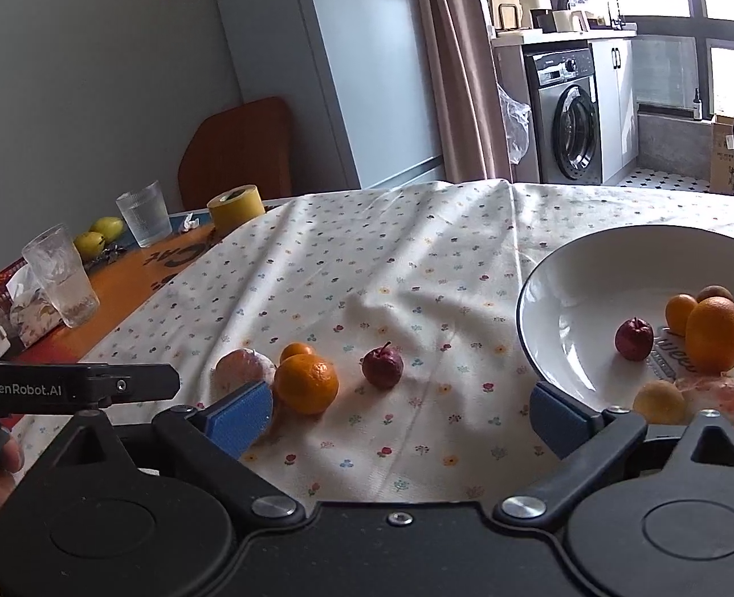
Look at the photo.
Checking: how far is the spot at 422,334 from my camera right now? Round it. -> 29 cm
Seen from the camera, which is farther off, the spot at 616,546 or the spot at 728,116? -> the spot at 728,116
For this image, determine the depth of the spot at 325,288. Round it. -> 38 cm
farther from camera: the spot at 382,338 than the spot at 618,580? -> yes
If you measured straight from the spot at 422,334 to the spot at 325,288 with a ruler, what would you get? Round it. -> 12 cm
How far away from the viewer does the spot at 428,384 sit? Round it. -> 25 cm
